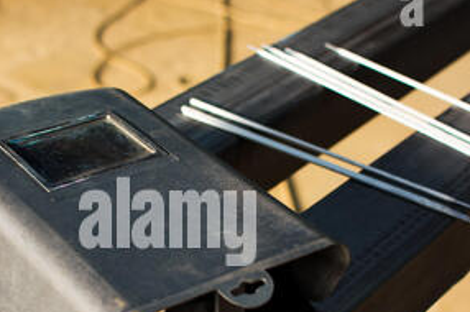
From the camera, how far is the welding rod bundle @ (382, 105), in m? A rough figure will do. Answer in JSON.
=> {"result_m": 1.4}
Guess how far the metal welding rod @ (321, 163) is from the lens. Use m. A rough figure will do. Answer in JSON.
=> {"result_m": 1.3}
